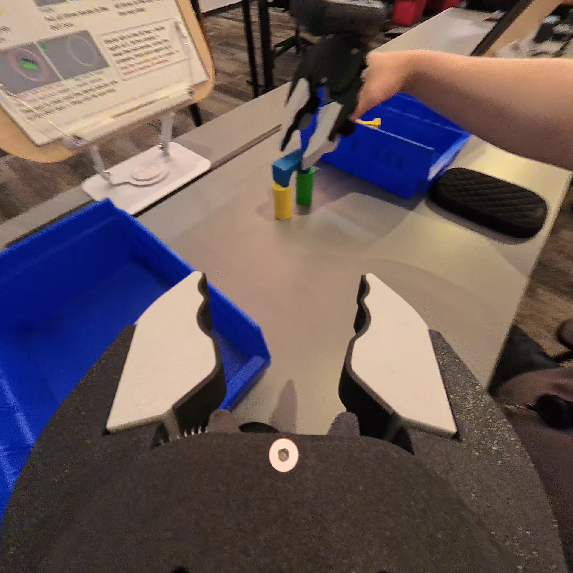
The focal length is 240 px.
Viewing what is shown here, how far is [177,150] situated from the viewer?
553 millimetres

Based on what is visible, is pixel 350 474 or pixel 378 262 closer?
pixel 350 474

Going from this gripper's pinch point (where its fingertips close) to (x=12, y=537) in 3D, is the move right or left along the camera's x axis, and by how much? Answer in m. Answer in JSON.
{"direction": "left", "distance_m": 0.046}

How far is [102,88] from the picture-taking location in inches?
13.07

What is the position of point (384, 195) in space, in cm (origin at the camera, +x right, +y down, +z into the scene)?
(19.1, -17.7, 46.7)

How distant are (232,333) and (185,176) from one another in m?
0.384

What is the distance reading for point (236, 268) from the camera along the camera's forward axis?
14.93 inches

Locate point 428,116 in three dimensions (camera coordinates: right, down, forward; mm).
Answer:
(299, -358, 506)

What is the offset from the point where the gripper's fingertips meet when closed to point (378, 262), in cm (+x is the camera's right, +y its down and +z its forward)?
(14.7, -3.0, 23.7)

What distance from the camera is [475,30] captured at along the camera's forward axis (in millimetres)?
1092

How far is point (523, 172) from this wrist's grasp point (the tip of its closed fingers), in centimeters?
64.4

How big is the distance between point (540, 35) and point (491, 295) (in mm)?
1394

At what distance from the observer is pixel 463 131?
484 mm

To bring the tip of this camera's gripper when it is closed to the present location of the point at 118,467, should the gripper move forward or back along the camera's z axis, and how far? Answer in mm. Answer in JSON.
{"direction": "back", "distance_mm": 94}

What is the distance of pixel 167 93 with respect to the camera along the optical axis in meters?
0.384

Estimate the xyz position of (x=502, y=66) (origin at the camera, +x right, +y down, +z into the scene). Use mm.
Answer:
(252, -256, 280)

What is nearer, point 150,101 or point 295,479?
point 295,479

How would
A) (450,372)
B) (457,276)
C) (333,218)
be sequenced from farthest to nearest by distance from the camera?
(333,218) → (457,276) → (450,372)

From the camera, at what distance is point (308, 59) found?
31.4 cm

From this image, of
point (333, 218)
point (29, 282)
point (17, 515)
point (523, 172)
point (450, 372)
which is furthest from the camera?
point (523, 172)

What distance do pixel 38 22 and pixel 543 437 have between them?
73.5 cm

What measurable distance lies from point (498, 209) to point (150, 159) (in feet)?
2.267

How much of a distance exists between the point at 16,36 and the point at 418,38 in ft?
4.672

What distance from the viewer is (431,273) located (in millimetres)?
368

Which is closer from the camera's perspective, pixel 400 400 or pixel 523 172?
pixel 400 400

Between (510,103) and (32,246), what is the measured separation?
59.0 centimetres

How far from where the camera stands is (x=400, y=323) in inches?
3.56
